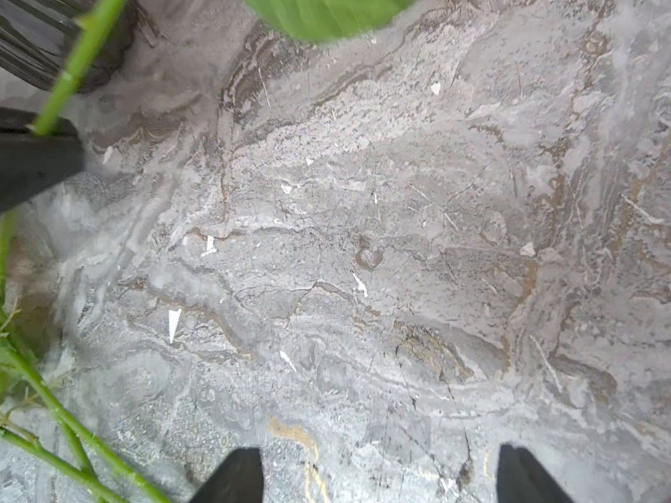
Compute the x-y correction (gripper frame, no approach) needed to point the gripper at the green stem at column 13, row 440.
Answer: The in-plane displacement from the gripper axis to the green stem at column 13, row 440 amounts to 25.9 cm to the left and 16.5 cm down.
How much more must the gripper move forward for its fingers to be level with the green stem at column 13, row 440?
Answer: 13.6 cm along the approach axis.
